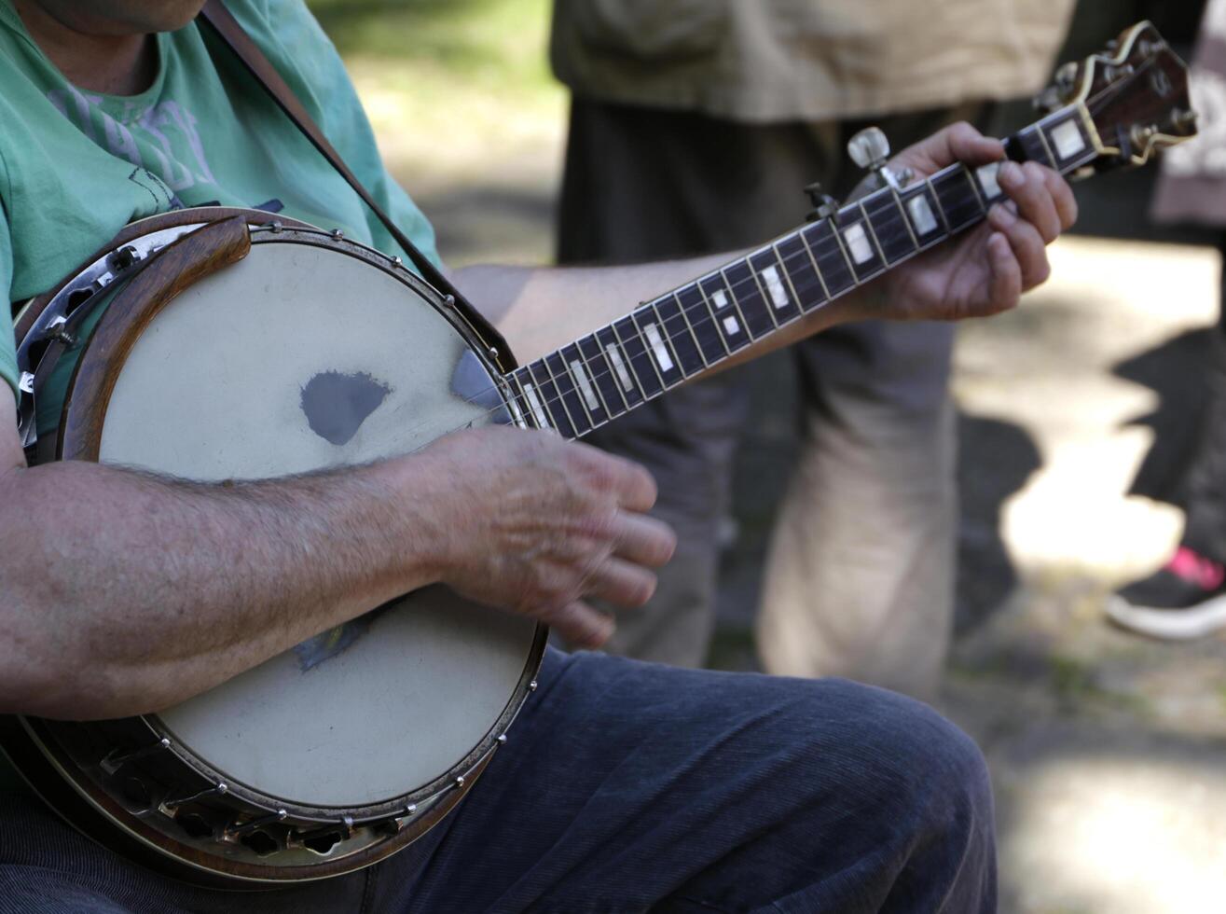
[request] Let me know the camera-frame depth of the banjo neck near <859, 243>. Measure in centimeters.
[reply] About 131.0 centimeters
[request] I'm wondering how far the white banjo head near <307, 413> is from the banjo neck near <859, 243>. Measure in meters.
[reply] About 0.361 meters
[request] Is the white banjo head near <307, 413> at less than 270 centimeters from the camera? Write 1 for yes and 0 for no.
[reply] 1
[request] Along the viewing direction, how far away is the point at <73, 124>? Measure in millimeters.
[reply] About 1106 millimeters
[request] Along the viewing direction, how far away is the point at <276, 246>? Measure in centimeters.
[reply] About 112.1 centimeters
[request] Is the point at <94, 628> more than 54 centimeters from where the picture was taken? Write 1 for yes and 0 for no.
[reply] 1
